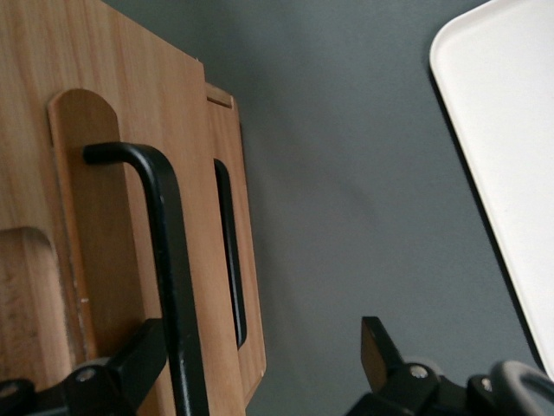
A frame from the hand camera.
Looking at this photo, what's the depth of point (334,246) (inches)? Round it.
15 inches
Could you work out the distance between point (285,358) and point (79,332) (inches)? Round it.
13 inches
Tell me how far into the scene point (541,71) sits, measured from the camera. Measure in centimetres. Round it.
31 centimetres
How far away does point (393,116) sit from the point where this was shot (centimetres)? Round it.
35 centimetres
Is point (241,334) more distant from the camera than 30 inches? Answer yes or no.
No
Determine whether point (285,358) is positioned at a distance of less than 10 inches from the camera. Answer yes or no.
No
